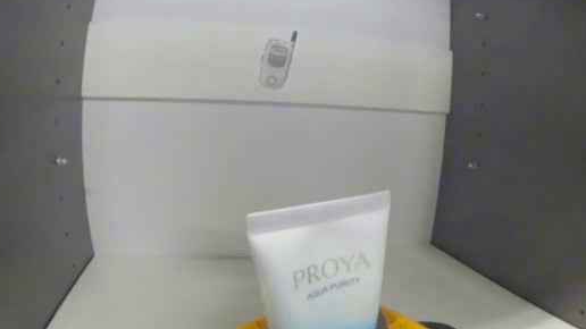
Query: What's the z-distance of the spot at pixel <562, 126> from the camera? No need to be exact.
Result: 23 cm
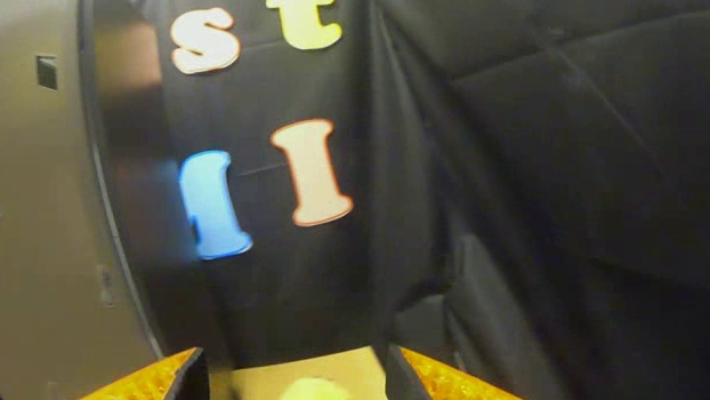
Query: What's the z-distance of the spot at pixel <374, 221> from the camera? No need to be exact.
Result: 107 cm
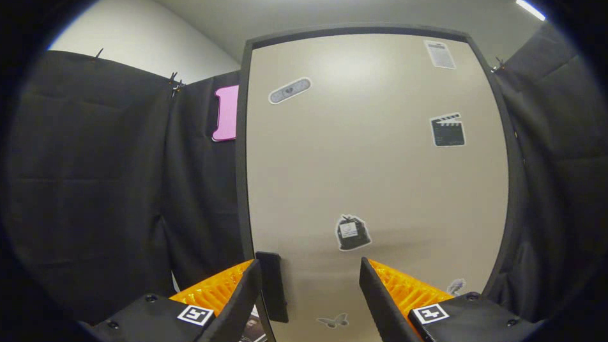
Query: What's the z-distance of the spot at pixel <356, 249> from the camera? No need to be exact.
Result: 23 cm
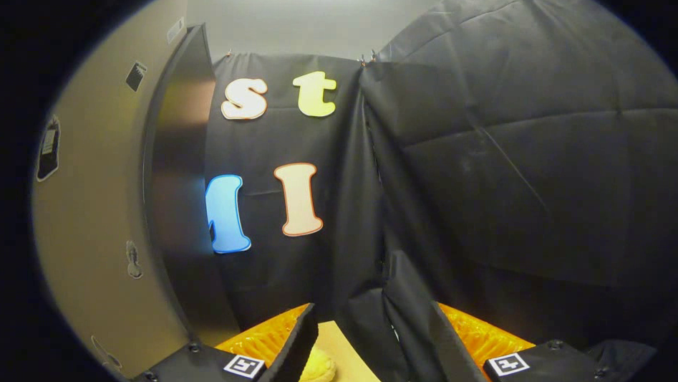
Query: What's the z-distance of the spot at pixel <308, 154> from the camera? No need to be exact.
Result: 95 cm
